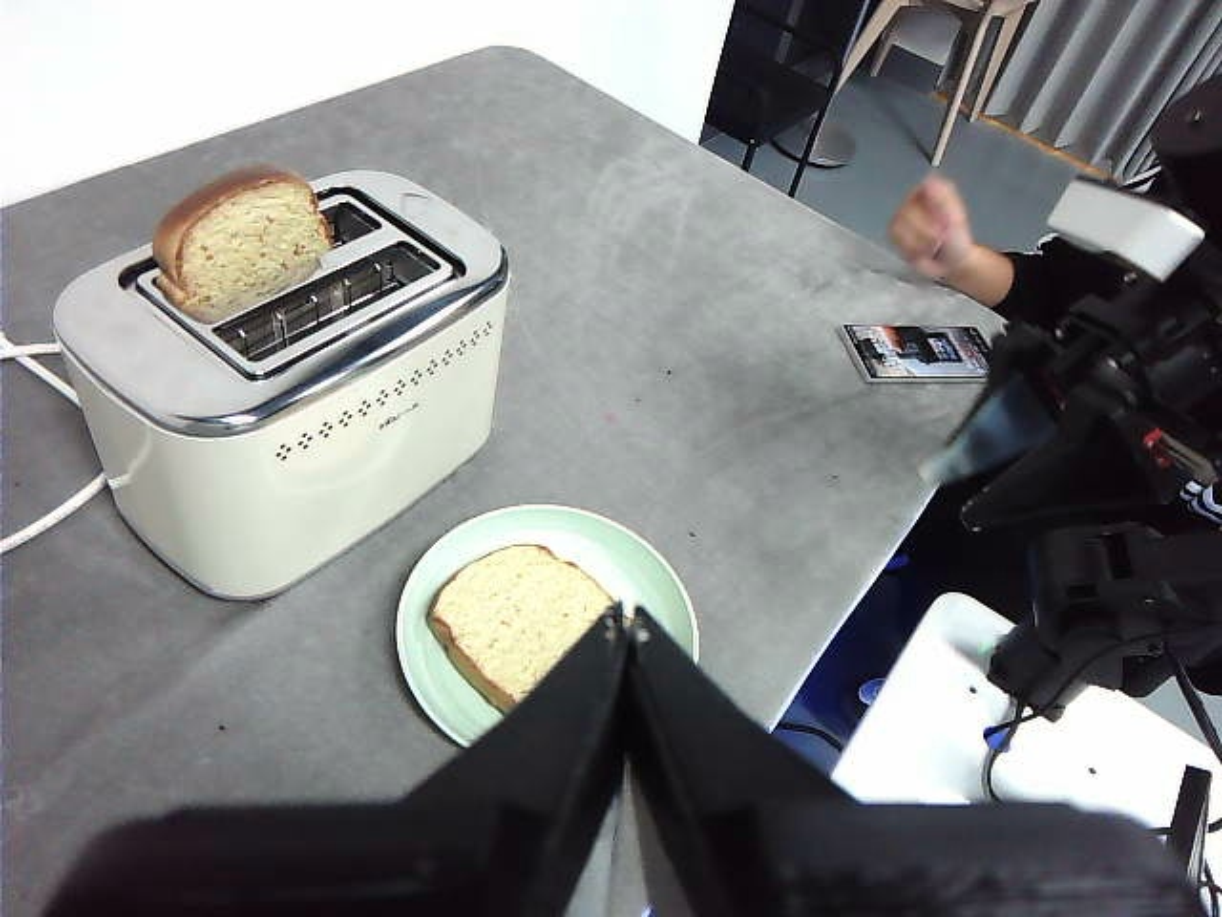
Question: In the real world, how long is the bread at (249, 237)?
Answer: About 99 millimetres.

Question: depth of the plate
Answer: About 643 millimetres.

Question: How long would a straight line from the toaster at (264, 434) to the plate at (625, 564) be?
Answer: About 284 millimetres.

